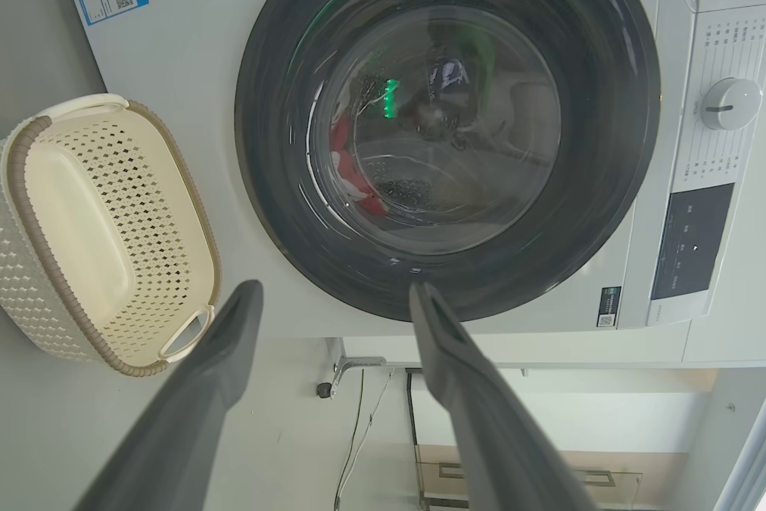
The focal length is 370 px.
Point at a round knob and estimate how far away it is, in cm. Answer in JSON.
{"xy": [732, 104], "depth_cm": 36.3}
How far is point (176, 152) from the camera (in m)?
0.443
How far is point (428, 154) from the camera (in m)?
0.470
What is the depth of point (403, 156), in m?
0.479
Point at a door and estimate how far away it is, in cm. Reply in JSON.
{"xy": [584, 215], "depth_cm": 39.9}
